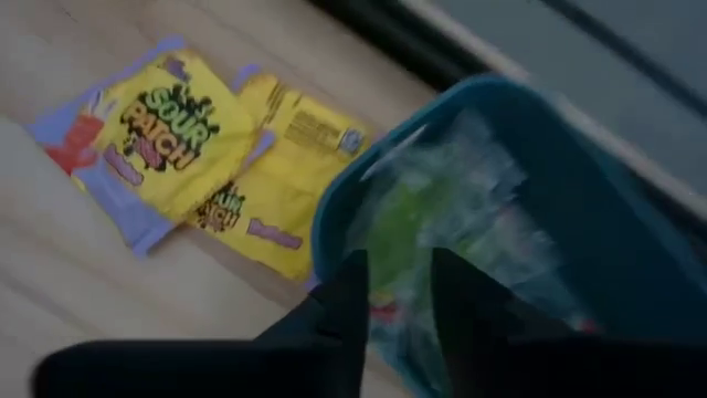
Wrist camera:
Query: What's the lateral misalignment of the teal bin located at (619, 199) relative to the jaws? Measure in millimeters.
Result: Right by 85 mm
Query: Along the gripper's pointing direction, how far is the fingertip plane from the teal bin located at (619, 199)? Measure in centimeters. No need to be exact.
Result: 3 cm
